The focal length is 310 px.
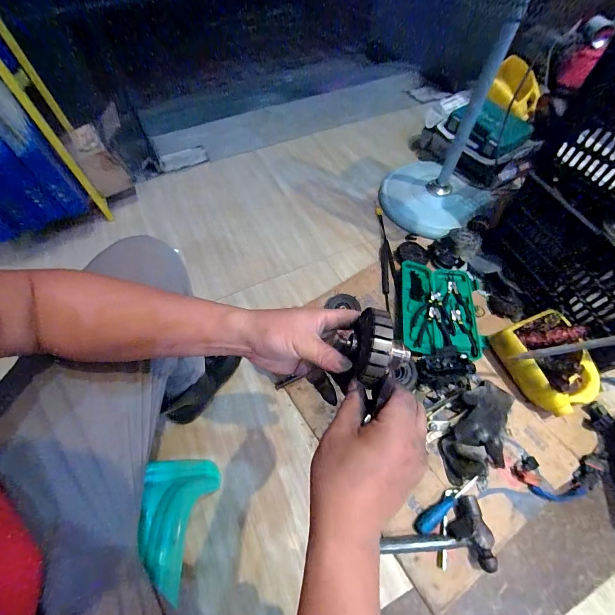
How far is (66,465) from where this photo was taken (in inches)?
14.04

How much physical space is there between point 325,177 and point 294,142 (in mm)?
302

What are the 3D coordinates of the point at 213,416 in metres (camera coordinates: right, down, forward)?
(-0.234, 0.274, 0.779)

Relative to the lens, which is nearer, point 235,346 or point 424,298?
point 235,346

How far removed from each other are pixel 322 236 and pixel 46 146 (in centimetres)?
83.3

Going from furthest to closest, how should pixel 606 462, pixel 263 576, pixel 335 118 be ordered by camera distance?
pixel 335 118
pixel 606 462
pixel 263 576

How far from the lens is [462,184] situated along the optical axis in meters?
1.176

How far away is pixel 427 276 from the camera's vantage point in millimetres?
954

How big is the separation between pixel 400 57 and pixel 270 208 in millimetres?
1255

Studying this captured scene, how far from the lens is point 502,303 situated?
91.3 cm

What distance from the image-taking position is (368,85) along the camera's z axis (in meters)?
1.787

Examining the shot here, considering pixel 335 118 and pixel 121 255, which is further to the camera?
pixel 335 118

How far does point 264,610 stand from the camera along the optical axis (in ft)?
1.897

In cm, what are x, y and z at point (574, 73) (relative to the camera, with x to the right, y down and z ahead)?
(108.0, -94.8, 125.7)

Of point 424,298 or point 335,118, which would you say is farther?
point 335,118

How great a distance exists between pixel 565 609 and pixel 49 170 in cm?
157.2

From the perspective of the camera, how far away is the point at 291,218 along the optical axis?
1.151m

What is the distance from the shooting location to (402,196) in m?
1.190

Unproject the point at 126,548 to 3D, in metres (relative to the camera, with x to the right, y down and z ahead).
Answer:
(-0.200, 0.268, 0.345)

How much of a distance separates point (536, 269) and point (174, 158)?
141.1 cm

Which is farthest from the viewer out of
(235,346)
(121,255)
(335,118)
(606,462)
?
(335,118)

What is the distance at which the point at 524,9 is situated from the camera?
1215mm

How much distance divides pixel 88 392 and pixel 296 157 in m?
1.276
